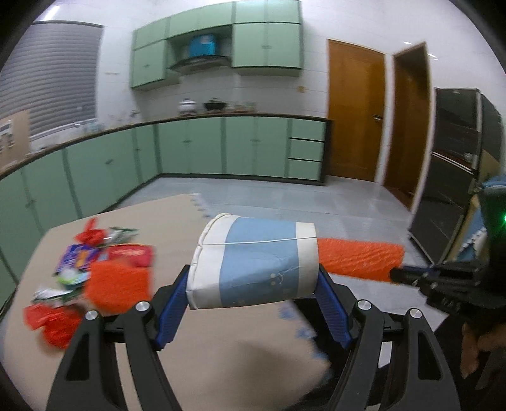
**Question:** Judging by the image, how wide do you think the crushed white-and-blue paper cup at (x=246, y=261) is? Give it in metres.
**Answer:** Around 0.073 m across.

